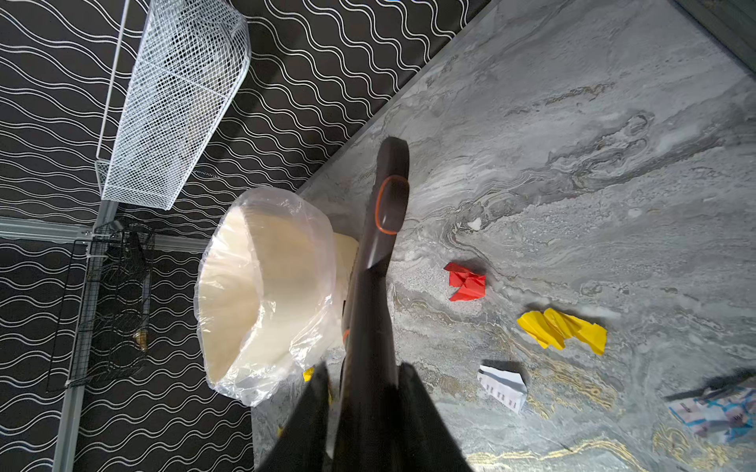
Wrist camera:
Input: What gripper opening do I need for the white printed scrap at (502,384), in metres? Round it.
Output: About 0.04 m across.
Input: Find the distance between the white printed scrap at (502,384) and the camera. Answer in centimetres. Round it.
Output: It's about 36 cm away.
